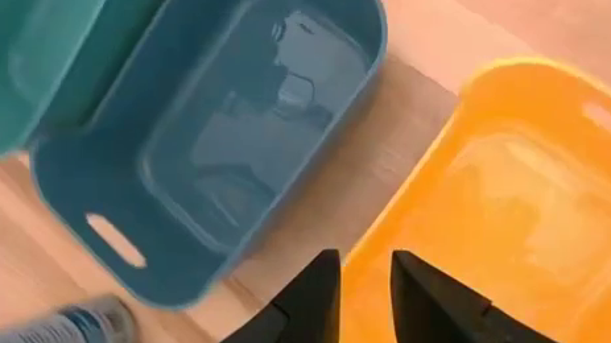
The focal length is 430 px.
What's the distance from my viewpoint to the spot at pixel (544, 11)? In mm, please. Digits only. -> 247
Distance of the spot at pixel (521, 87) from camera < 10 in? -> yes
